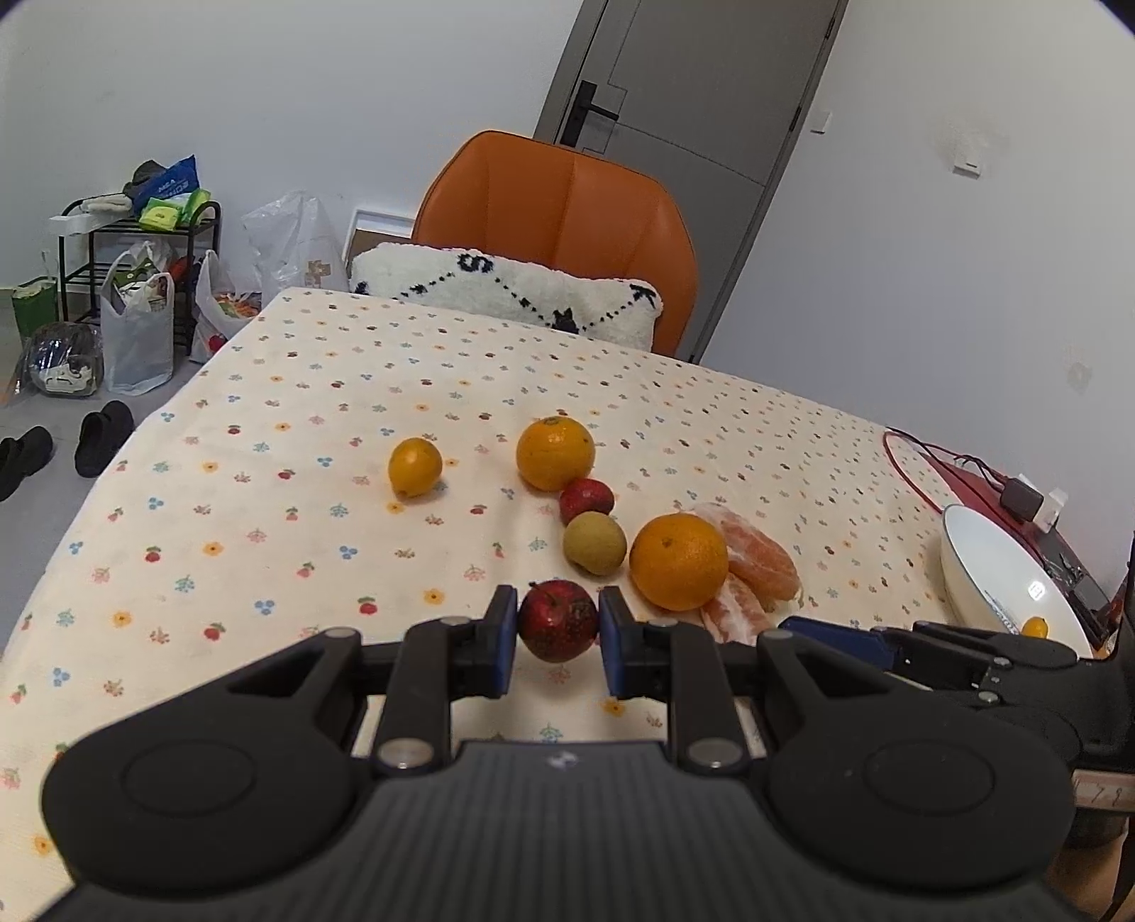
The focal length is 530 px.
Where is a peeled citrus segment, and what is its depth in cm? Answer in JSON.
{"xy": [766, 568], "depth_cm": 23.1}
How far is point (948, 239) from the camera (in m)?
0.946
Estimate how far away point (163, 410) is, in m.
0.210
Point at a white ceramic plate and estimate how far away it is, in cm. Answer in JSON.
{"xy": [994, 581], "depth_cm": 34.3}
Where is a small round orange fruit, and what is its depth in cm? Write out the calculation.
Position in the image: (679, 558)
Endpoints: (652, 603), (704, 520)
Size in pixels = sqrt((704 - 652)**2 + (603 - 520)**2) = 98 px
Real size ~ 4.1 cm
Distance from the camera = focal length * real size / size in pixels = 530 * 4.1 / 98 = 22.2 cm
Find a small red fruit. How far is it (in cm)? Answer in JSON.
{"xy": [557, 625], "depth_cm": 13.9}
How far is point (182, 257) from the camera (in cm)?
128.7
